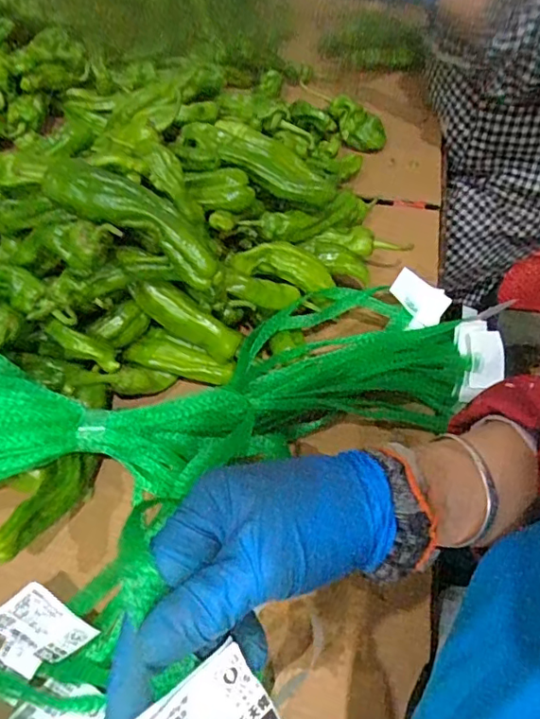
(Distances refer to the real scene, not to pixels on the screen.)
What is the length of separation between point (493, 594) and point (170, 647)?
6.31 inches

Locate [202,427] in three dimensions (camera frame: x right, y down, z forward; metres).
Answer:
(-0.055, 0.055, 0.458)

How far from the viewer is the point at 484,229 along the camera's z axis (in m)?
0.831

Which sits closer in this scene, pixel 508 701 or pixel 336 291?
pixel 508 701

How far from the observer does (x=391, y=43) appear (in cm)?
92.6

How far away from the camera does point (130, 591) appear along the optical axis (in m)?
0.217

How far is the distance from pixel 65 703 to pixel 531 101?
80.7 cm

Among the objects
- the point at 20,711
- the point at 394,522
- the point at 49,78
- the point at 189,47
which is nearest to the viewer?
the point at 394,522

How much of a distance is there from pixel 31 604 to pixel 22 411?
0.135 m

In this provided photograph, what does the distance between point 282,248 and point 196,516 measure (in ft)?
1.203

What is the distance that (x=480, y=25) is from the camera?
0.715m

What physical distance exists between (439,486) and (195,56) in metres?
0.917

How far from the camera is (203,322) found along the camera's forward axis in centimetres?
50.3

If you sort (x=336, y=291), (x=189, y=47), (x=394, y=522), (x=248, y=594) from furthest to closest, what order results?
(x=189, y=47)
(x=336, y=291)
(x=394, y=522)
(x=248, y=594)

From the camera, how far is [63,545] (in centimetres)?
45.7

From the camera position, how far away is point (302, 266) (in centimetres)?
55.8

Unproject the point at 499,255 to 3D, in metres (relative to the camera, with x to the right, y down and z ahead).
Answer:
(0.367, -0.166, 0.869)

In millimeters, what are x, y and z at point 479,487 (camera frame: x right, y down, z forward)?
(108, 66, 284)

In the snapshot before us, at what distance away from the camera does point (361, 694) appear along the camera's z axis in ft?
1.268

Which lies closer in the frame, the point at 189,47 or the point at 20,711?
the point at 20,711

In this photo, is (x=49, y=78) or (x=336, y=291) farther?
(x=49, y=78)

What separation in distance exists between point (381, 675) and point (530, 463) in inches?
7.74

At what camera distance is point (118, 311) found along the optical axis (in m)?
0.513
